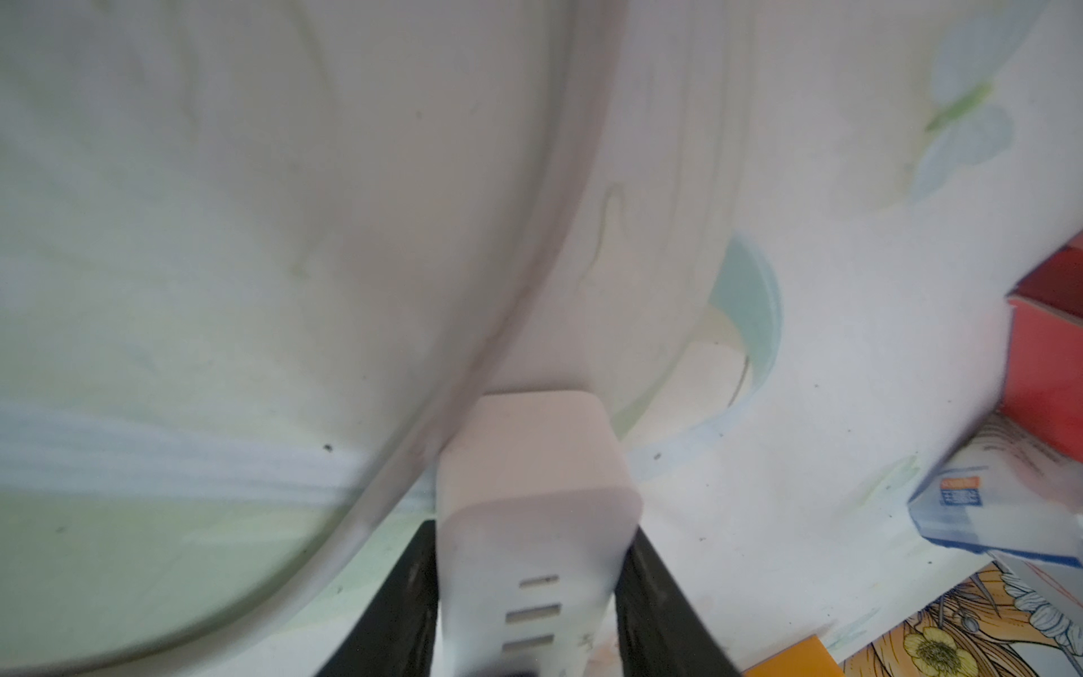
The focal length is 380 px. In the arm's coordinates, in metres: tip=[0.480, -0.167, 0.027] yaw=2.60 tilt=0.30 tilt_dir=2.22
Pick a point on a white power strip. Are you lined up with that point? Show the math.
White power strip: pixel (528, 463)
Where the gripper would land: (530, 542)
Offset right in the picture ≈ -0.002 m
Offset up in the picture ≈ 0.034 m
Picture right, in the arm's axes = (cos(yaw), sin(yaw)) = (cos(2.60), sin(2.60)) = (-0.857, 0.516)
Picture up, in the arm's axes = (-sin(yaw), cos(yaw)) = (-0.516, -0.857)
Move = offset right · picture right + offset up · picture up = -0.002 · (-0.857, 0.516) + 0.034 · (-0.516, -0.857) = (-0.016, -0.030) m
Goal = tip + move = (0.480, -0.167) + (-0.016, -0.030) = (0.464, -0.197) m
Distance to move = √((-0.016)² + (-0.030)²) = 0.034 m
Lined up (within 0.02 m)? 0.034 ≥ 0.02, so no
